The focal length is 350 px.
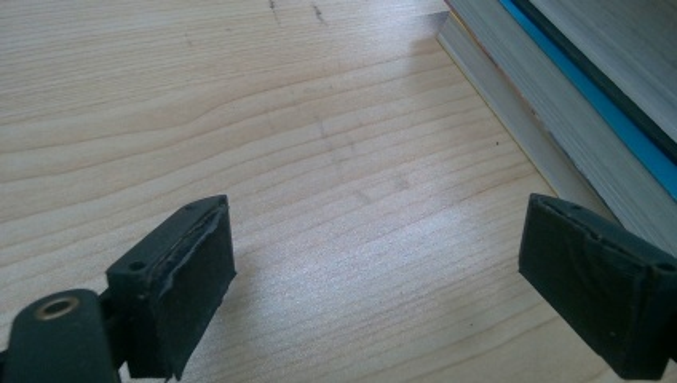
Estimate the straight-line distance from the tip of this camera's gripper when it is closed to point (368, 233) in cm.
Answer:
1.2

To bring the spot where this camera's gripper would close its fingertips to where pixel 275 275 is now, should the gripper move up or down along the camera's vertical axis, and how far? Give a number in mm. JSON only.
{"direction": "down", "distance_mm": 20}

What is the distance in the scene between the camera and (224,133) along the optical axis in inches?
5.36

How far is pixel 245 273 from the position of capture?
11.3 centimetres

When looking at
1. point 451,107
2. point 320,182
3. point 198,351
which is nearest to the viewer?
point 198,351

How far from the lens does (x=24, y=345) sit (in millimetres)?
50

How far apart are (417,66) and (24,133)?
0.532ft

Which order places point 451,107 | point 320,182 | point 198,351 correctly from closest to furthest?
point 198,351 < point 320,182 < point 451,107

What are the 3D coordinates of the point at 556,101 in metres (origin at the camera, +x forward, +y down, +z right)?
(0.123, -0.032, 0.077)

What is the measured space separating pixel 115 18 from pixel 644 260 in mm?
207

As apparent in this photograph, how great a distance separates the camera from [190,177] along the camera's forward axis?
0.126m

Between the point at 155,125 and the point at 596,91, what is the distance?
0.159 metres

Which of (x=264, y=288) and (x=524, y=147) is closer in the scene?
(x=264, y=288)

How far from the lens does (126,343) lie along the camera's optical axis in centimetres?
6.1

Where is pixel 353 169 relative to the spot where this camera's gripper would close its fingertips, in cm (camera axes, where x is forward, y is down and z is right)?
(2.1, -1.6, -0.4)

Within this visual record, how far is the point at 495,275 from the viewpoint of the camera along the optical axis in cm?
12.1

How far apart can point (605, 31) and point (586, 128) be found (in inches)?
1.23

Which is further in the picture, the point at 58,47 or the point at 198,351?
the point at 58,47

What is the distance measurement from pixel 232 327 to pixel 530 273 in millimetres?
87

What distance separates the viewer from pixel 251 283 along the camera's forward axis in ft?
0.367

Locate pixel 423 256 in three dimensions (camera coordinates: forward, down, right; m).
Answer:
(0.121, 0.023, 0.030)

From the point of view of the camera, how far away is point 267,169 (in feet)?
0.428

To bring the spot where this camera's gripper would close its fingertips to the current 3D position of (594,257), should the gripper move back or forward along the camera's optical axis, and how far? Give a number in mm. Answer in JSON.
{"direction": "back", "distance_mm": 44}

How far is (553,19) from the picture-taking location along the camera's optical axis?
12.4cm

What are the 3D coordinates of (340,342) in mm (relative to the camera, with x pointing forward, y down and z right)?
(107, 46, 1)

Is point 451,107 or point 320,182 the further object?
point 451,107
